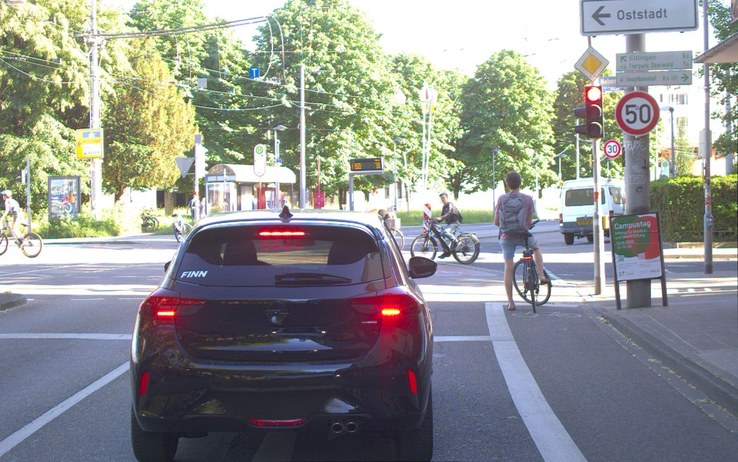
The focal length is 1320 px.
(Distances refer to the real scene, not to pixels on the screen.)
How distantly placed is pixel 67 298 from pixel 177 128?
1726 inches

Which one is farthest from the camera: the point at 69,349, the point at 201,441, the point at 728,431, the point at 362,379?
the point at 69,349

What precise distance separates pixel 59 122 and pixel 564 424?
54066mm

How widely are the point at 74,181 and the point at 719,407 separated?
4899 centimetres

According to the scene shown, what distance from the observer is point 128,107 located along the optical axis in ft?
209

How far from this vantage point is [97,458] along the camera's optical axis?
7.81m

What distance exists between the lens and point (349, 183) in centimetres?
7607

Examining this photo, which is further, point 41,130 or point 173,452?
point 41,130

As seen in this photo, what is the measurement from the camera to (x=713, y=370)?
10882 mm

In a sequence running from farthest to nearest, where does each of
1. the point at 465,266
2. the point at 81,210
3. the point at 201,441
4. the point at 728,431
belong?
the point at 81,210 > the point at 465,266 > the point at 728,431 > the point at 201,441

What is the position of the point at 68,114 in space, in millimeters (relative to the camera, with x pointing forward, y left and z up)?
(63426, 14372, 5359)

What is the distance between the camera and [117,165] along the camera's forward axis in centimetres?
6470

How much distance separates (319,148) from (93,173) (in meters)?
18.3

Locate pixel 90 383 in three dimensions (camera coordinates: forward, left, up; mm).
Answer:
(10993, 2303, -1302)

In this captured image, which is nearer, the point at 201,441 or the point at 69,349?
the point at 201,441

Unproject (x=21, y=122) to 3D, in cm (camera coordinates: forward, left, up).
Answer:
(6160, 1613, 483)

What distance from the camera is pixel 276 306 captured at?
6987mm

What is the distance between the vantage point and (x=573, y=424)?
8926 millimetres

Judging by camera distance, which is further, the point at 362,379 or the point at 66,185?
the point at 66,185

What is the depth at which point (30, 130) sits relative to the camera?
61673 millimetres

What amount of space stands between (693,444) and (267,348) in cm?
296

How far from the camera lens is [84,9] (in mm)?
60561

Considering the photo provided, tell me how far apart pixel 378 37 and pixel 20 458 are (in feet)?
229
